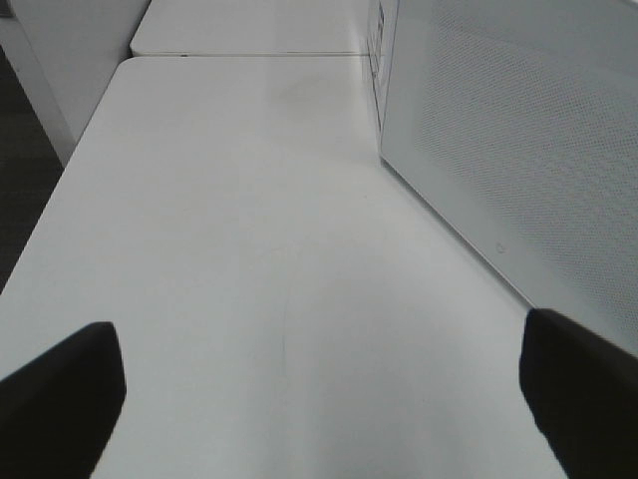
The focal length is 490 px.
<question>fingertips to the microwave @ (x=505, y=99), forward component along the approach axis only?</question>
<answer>25.7 centimeters</answer>
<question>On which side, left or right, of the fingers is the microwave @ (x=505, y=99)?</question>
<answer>right</answer>
